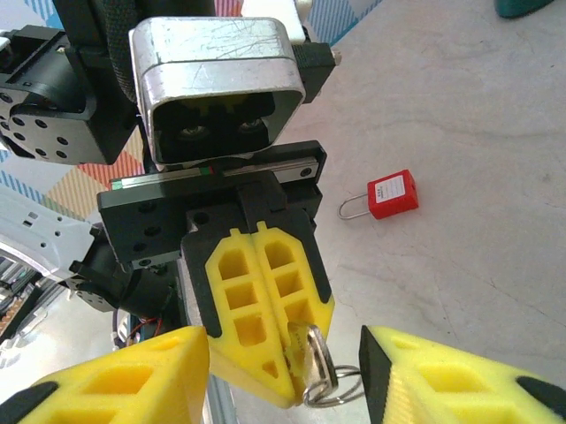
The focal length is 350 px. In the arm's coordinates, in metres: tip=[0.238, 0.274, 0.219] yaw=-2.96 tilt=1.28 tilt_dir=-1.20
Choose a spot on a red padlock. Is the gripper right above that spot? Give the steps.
Red padlock: pixel (392, 196)
Where the gripper would land: (315, 363)
Gap right in the image: about 0.012 m
Gap up in the image: about 0.212 m
Image right, in the arm's axes = (cos(yaw), sin(yaw)) = (cos(-2.96), sin(-2.96)) = (-0.984, -0.181)
Image up, in the arm's axes = (-sin(yaw), cos(yaw)) = (0.181, -0.984)
Move = gap right * image right + gap up * image up = 0.012 * (-0.984, -0.181) + 0.212 * (0.181, -0.984) = (0.027, -0.211) m
Goal = tip + move = (0.238, 0.274) + (0.027, -0.211) = (0.265, 0.063) m
Distance to move = sqrt(0.027^2 + (-0.211)^2) = 0.213 m
Lined up (within 0.02 m)? 0.213 >= 0.02, so no
